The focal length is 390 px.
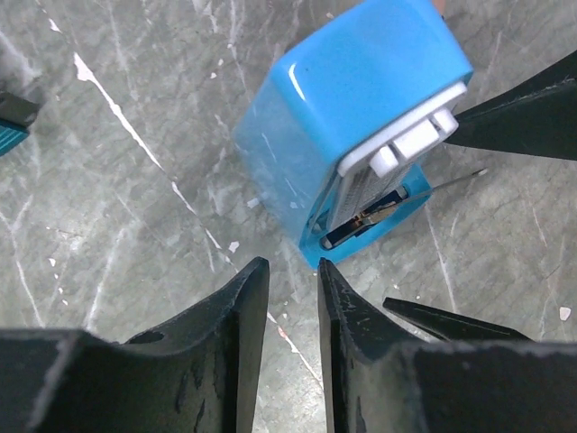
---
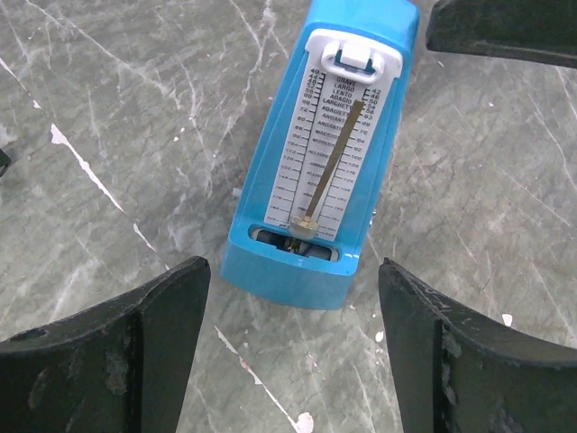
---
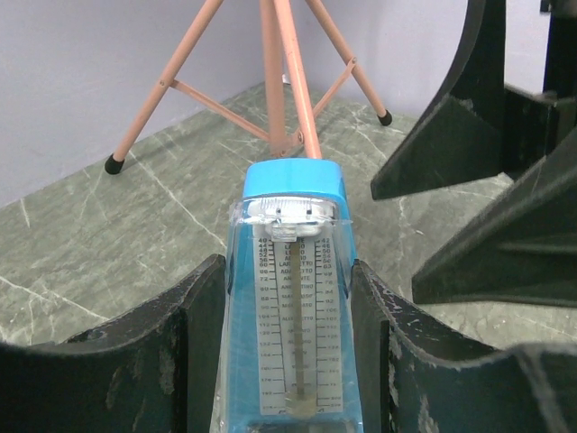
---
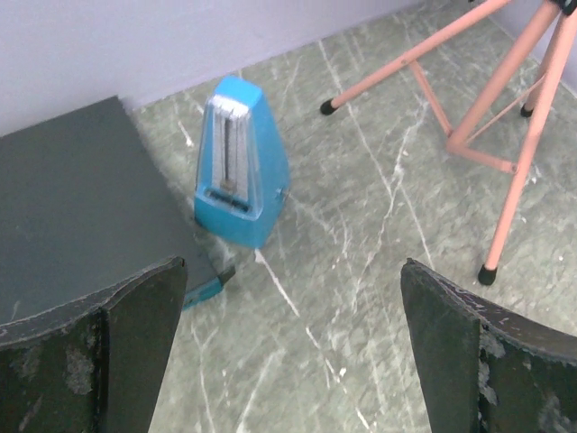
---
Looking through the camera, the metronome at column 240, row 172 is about 39.1cm away.
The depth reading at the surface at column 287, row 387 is 41.4cm.
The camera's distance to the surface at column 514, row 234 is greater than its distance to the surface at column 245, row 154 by 14.5cm.
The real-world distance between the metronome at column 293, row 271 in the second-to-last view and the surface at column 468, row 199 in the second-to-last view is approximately 38.3cm.
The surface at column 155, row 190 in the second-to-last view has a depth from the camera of 49.1cm.
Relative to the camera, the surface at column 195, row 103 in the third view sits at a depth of 65.8cm.
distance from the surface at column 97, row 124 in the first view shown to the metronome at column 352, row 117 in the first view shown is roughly 25.2cm
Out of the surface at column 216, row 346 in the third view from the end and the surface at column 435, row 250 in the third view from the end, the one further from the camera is the surface at column 435, row 250 in the third view from the end.
